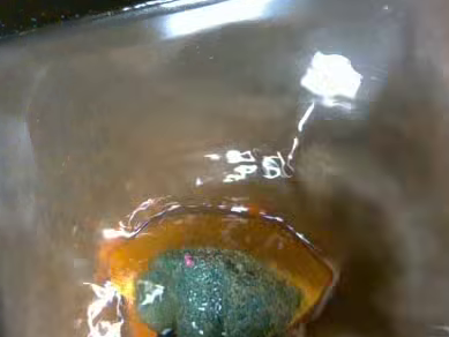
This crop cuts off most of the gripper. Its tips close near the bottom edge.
| TCP lateral offset to the green-topped orange sponge @ x=222, y=296 | 0.1 cm to the right |
